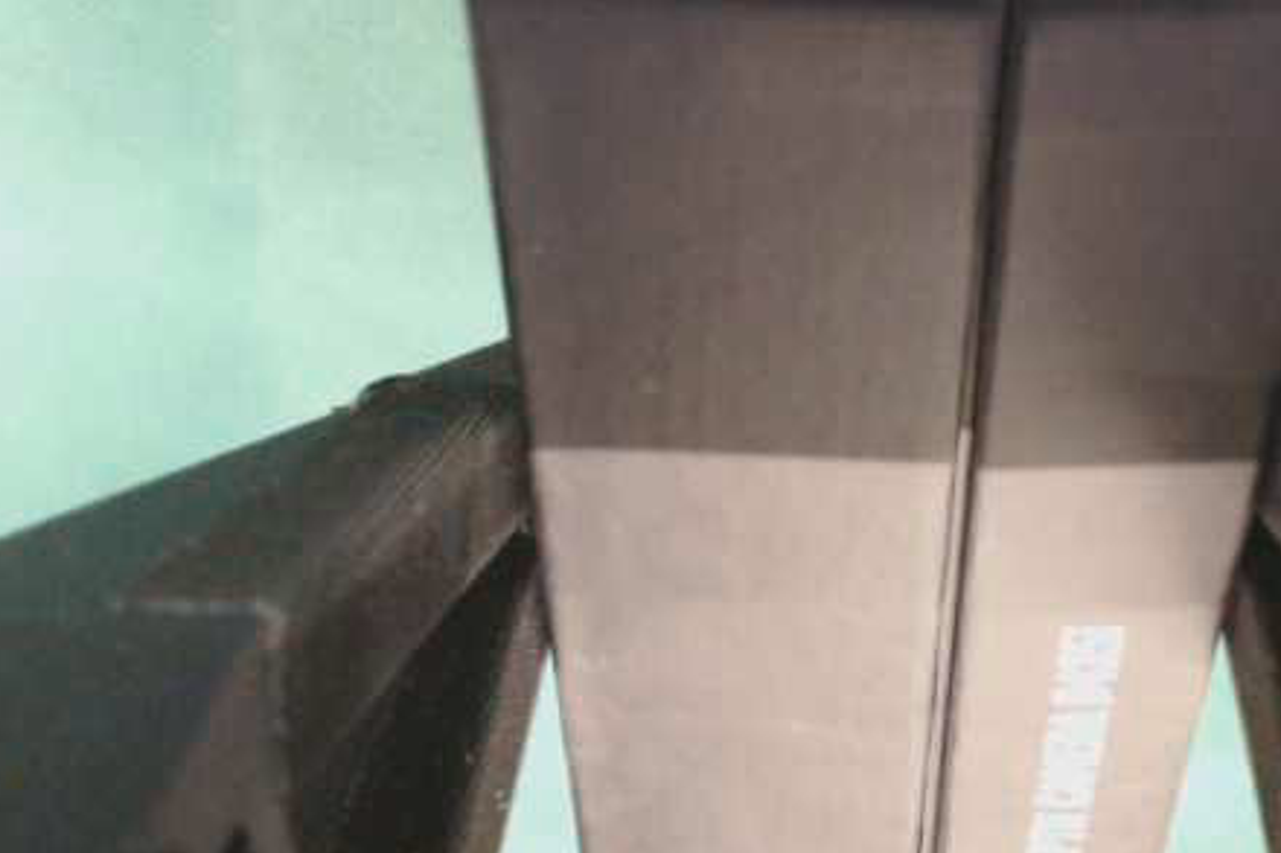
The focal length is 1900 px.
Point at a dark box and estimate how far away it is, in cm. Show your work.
Pixel: (854, 161)
Opposite edges: (505, 250), (979, 250)
Size in the image = 979 - 505 = 474 px
Real size: about 2.8 cm
Distance from the camera = focal length * real size / size in the image = 1900 * 2.8 / 474 = 11.2 cm
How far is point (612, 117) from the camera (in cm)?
10.4
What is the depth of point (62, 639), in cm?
8.9
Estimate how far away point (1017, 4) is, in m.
0.100
